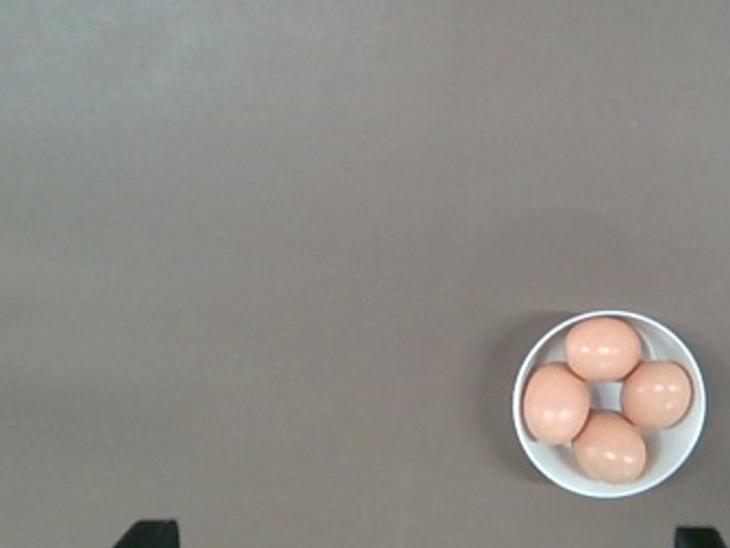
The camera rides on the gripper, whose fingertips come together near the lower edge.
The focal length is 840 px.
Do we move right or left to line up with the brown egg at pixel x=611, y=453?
Right.
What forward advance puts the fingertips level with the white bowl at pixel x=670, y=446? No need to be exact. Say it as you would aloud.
Fourteen inches.
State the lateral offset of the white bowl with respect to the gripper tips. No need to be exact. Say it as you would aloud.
Right: five inches.
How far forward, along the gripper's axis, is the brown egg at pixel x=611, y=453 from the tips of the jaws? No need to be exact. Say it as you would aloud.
Thirteen inches.
